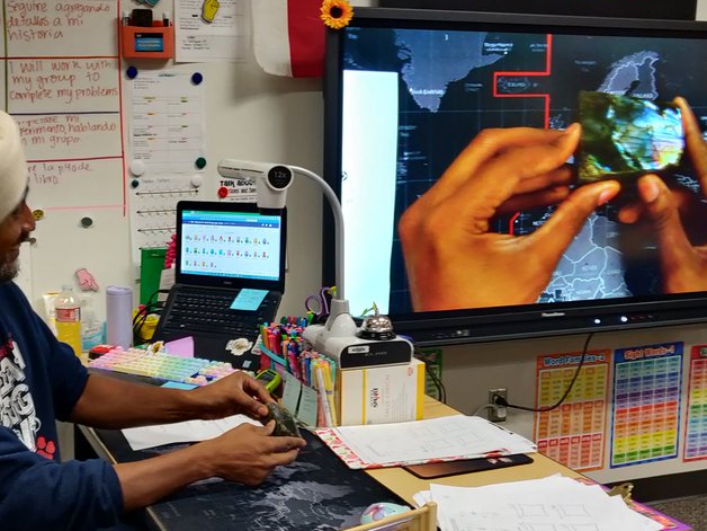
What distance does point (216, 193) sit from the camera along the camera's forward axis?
9.38 ft

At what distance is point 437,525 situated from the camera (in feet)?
4.93

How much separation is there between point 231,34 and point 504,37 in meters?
0.80

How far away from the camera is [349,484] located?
170 centimetres

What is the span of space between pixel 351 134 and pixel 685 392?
1677 millimetres

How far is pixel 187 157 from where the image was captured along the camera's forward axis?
9.18ft

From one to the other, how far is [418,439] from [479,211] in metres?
1.13

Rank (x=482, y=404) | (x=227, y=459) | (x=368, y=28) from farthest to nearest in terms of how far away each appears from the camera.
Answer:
(x=482, y=404) → (x=368, y=28) → (x=227, y=459)

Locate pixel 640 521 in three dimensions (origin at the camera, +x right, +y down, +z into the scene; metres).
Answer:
(0.45, 0.41, 1.57)

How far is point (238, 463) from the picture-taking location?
1626 mm

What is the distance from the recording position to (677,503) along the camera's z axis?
357cm

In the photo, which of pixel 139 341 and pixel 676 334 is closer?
pixel 139 341

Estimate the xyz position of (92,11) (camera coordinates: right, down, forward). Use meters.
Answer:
(-0.72, -0.70, 2.63)

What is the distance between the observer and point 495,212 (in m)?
2.93

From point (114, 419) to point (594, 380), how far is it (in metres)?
1.99

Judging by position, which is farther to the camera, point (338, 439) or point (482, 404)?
point (482, 404)

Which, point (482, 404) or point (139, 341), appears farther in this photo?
point (482, 404)

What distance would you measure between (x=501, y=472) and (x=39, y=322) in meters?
0.91

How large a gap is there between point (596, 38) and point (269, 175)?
138cm

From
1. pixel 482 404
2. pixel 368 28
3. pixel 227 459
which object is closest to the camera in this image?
pixel 227 459

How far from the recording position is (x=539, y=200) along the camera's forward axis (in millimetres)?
2974

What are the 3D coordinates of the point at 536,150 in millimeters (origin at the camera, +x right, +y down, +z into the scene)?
(546, -344, 2956)

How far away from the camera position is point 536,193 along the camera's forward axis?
9.74 feet
